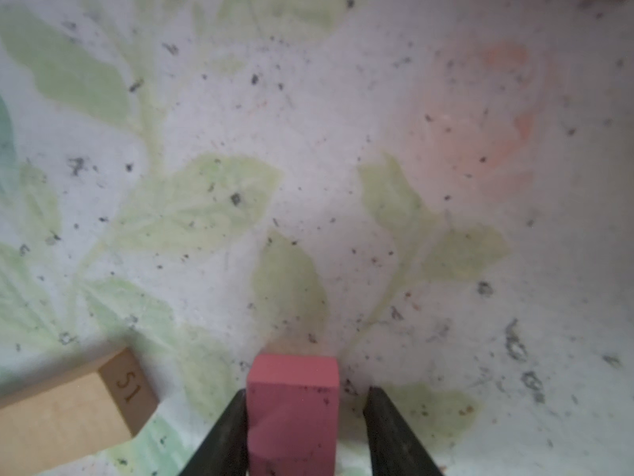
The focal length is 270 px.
If I'm looking through this camera, how far away is the point at (88, 189), in inches?
=> 3.4 in
Quick check: how far is the point at (504, 163) from the point at (47, 278), in inches?
=> 6.1 in
How far does the point at (625, 281) lie from the point of view of this shot, in inches?
=> 3.5 in
For this image, determine the depth of the point at (47, 278). Answer in inches.
=> 3.5 in
does the point at (608, 218) sit further than 1.5 in away from the lens
Answer yes or no.
=> yes
What's the depth of the point at (174, 229) in this frame, in inches?
=> 3.4 in
